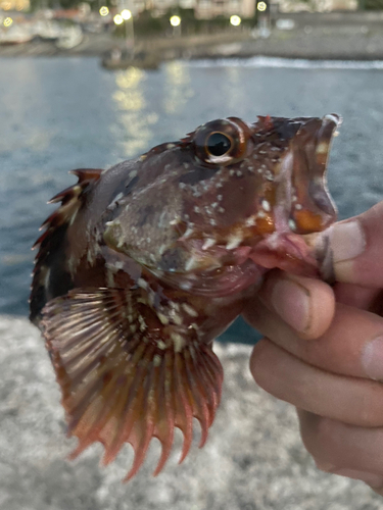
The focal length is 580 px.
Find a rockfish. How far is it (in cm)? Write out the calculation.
Position in the image: (172, 270)
Endpoints: (67, 423), (300, 117)
Size in pixels = sqrt((300 - 67)^2 + (423 - 117)^2) = 385 px
Actual size: about 11.5 cm
Depth = focal length * actual size / size in pixels = 580 * 11.5 / 385 = 17.3 cm
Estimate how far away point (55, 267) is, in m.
0.20
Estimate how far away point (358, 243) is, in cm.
17.8
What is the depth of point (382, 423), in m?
0.19
